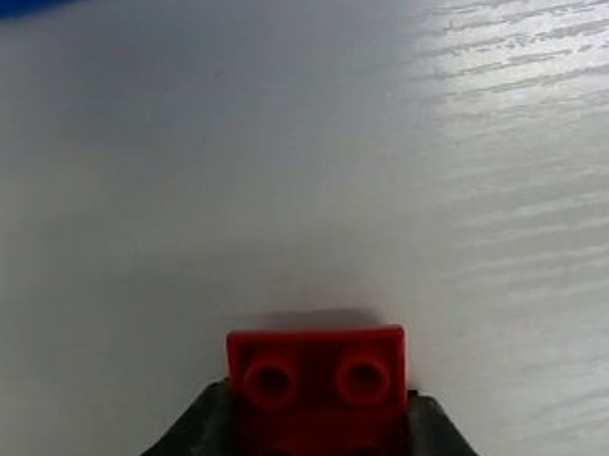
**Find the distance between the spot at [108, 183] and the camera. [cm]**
14.5

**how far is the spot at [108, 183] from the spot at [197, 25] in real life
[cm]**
3.4

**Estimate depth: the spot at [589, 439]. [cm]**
14.8

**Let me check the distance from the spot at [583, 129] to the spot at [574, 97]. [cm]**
0.6

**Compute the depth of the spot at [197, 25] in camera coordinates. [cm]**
13.8

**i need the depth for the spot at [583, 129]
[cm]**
13.7

